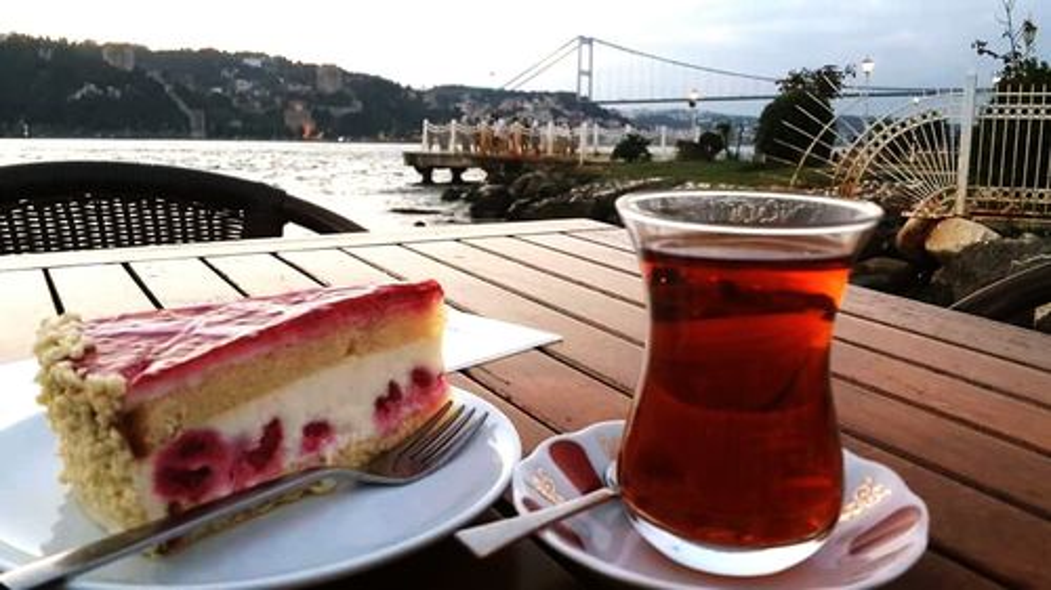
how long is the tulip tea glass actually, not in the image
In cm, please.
9.3 centimeters
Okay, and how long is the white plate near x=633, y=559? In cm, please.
10.3 centimeters
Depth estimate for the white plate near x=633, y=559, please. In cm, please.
34.9 centimeters
